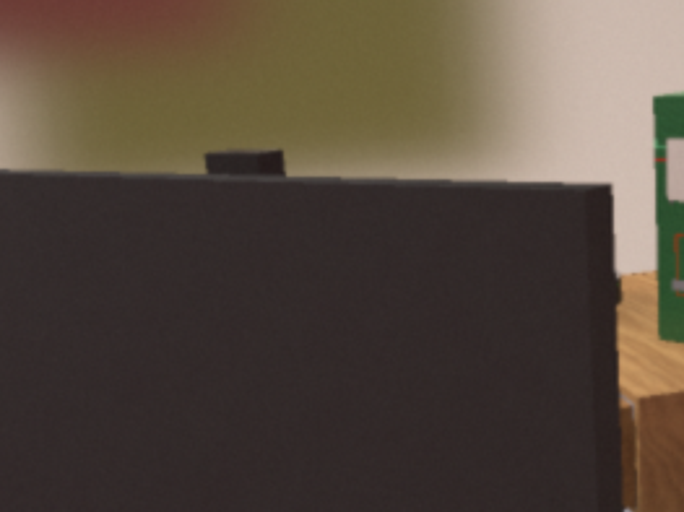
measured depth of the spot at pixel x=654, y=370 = 89.2 centimeters
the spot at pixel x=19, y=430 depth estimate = 85.5 centimeters
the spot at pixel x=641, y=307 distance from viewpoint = 110.3 centimeters
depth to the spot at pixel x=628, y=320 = 105.7 centimeters
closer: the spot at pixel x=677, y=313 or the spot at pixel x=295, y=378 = the spot at pixel x=295, y=378
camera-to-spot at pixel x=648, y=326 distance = 103.1 centimeters
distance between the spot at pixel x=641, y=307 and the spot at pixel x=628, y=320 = 5.3 centimeters
